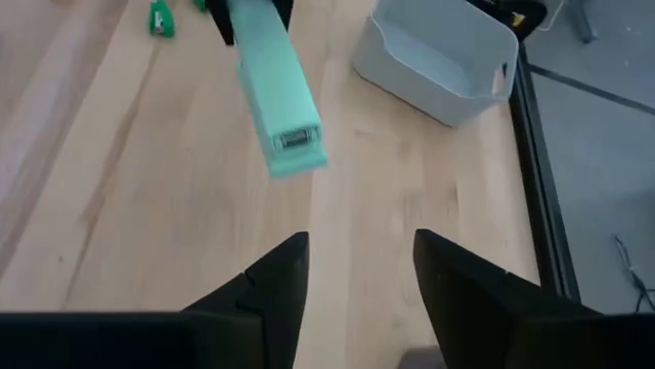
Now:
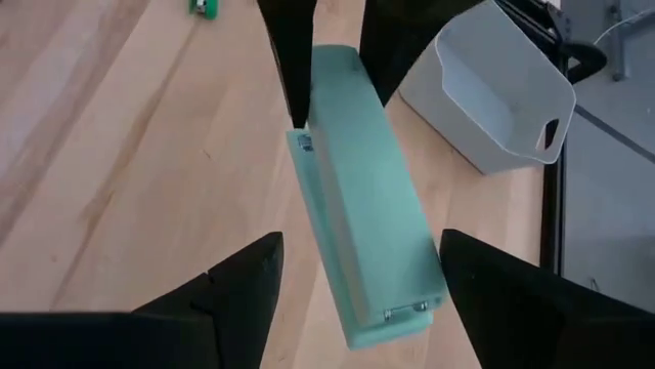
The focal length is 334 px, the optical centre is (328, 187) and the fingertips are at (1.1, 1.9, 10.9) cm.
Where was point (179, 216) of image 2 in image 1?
[168, 210]
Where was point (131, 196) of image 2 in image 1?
[123, 196]
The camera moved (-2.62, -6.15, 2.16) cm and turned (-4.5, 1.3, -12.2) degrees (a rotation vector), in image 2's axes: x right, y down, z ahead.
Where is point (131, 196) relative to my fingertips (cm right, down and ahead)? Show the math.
In image 1: (123, 196)
Lens distortion: small
Corrected for the turn = (123, 196) rotated by (4.5, -1.3, 12.2) degrees = (117, 125)
Shift in y = 125 - 196 = -71 px
Pixels from centre = 125 - 187 = -62 px
Depth = (focal length * move down - pixels from centre * move ahead) / shift = (334 * (-6.15) - (-62) * 2.16) / (-71) = (-2054.1 - (-133.92)) / (-71) = -1920.18 / (-71) = 27.0 cm
Right of the camera ~ -16.1 cm
Down from the camera ~ 0.8 cm
From the fingertips = (right, down, depth) - fingertips = (-16.1, 0.8, 27.0) - (1.1, 1.9, 10.9) = (-17.2, -1.1, 16.1) cm
Would the fingertips close on that exact spot? no
